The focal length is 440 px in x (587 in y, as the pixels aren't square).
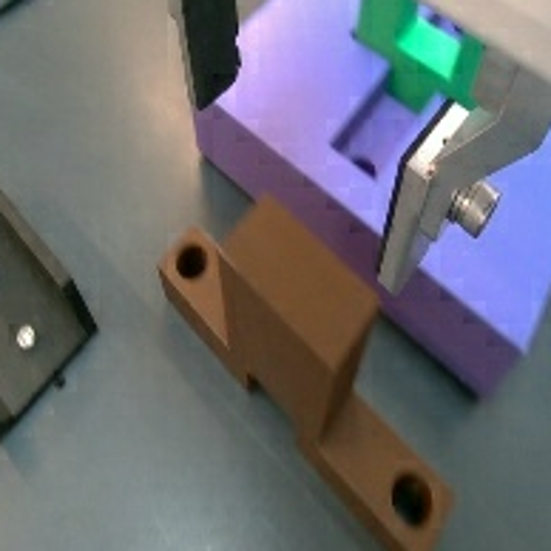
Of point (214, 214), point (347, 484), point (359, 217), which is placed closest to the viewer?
point (347, 484)

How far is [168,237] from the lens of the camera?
30.3cm

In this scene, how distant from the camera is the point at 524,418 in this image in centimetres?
25.5

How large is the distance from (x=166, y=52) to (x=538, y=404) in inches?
13.50

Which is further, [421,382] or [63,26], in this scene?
[63,26]

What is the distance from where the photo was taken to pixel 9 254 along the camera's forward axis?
0.946 feet

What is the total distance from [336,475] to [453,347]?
0.085 m

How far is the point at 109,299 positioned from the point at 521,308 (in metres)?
0.237

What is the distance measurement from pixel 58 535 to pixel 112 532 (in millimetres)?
28

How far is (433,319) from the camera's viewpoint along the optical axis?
245mm

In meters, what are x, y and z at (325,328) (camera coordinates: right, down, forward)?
(0.018, 0.015, 0.165)

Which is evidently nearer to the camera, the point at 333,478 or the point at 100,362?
the point at 333,478

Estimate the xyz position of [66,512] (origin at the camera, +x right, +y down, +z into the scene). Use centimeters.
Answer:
(-10.9, 9.3, 23.3)

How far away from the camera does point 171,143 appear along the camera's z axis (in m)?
0.337

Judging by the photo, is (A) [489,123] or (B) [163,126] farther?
(B) [163,126]

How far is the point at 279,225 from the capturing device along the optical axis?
184 millimetres

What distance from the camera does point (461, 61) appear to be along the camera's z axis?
26.5cm

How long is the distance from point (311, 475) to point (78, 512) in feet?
0.405

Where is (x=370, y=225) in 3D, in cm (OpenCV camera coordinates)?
(5.2, -2.0, 24.1)

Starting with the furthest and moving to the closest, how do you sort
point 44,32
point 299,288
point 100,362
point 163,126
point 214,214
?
1. point 44,32
2. point 163,126
3. point 214,214
4. point 100,362
5. point 299,288

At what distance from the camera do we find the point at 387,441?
219 mm

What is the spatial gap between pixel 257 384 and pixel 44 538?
0.125 meters

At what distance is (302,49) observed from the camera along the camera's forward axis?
0.300m
